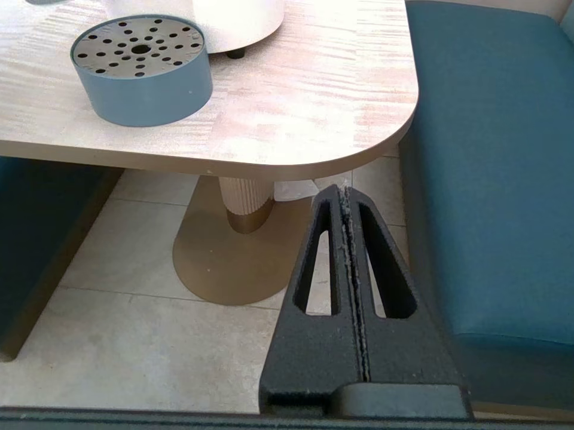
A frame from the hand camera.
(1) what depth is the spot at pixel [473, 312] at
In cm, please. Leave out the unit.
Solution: 57.0
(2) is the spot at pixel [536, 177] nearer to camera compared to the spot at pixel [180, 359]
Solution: Yep
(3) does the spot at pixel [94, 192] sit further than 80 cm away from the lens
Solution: Yep
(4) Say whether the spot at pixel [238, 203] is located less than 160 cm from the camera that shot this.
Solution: Yep
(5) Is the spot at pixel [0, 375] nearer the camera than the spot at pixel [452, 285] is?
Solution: Nope
